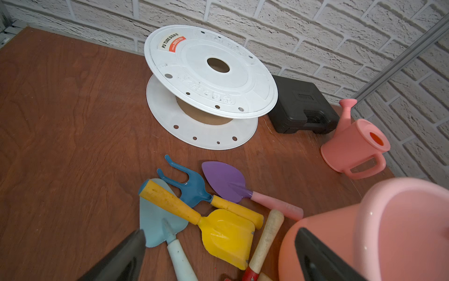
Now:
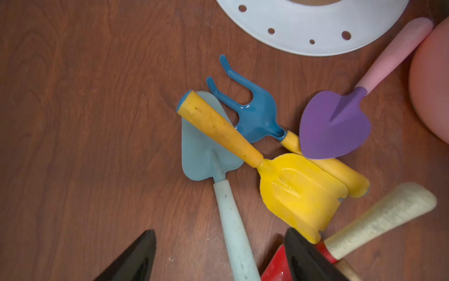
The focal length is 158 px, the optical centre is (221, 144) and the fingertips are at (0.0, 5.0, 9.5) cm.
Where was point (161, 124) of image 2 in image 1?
[120, 207]
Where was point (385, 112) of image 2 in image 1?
[263, 175]
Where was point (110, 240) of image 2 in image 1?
out of view
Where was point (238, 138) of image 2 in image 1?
[182, 205]
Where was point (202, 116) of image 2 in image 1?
[157, 194]
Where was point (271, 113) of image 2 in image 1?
[202, 186]
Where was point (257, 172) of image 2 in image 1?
[198, 227]
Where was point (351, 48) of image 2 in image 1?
[238, 144]
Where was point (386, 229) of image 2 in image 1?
[272, 239]
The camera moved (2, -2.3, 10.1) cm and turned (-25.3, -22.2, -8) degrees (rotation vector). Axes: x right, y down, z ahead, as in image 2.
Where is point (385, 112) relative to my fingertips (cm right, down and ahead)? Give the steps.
Match in image 1: (263, 175)
Lens distortion: small
Without the rotation = (263, 175) rotated by (25.3, 22.2, 8) degrees = (341, 114)
Parallax in x = 341 - 385 = -44 px
Pixels from centre = 341 - 221 = 120 px
Depth = (focal length * move right - pixels from centre * move ahead) / parallax = (158 * 2 - 120 * 10.1) / (-44) = (316 - 1212) / (-44) = -896 / (-44) = 20.4 cm
Right of the camera: about 21.4 cm
Down from the camera: about -3.9 cm
From the fingertips = (right, down, depth) - fingertips = (21.4, -3.9, 20.4) - (0.0, 5.0, 9.5) = (21.4, -8.9, 10.9) cm
Would the fingertips close on that exact spot? no
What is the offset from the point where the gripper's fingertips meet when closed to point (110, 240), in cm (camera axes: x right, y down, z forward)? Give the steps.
Match in image 1: out of view, so can't triangulate
Depth by eye: about 17.3 cm
Right of the camera: about -12.2 cm
Down from the camera: about 9.8 cm
From the fingertips = (right, down, depth) - fingertips = (-12.2, 9.8, 17.3) - (0.0, 5.0, 9.5) = (-12.2, 4.8, 7.8) cm
Would the fingertips close on that exact spot? no
